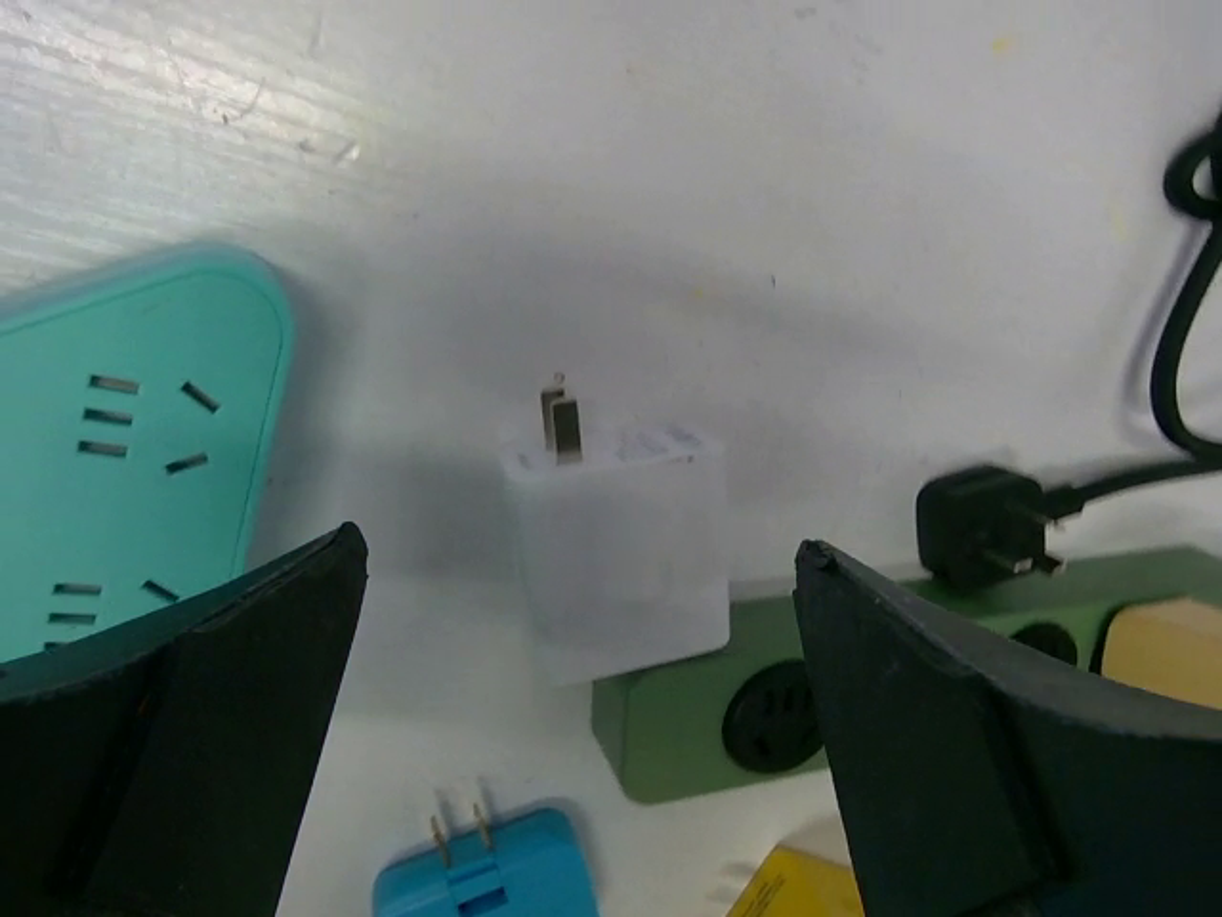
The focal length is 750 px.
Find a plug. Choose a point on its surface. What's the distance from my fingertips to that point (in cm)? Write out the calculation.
Where the fingertips would meet: pixel (578, 552), depth: about 14.9 cm
Plug: pixel (982, 516), depth: about 22.7 cm
Forward = object depth - fingertip depth = 22.7 - 14.9 = 7.8 cm
Right of the fingertips: about 12.0 cm
Down from the fingertips: about -0.1 cm
Distance = sqrt(forward^2 + right^2 + down^2) = sqrt(7.8^2 + 12.0^2 + (-0.1)^2) = 14.3 cm
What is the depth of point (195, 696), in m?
0.09
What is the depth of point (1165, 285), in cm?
24.6
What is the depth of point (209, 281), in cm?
13.7
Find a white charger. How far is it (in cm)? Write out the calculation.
Location: (621, 511)
Edge pixels: (515, 538), (727, 505)
Apparent span = sqrt((727 - 515)^2 + (538 - 505)^2) = 215 px
Physical span: about 5.2 cm
Distance from the camera = focal length * physical span / apparent span = 750 * 5.2 / 215 = 18.1 cm
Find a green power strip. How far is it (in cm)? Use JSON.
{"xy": [663, 730], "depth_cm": 20.2}
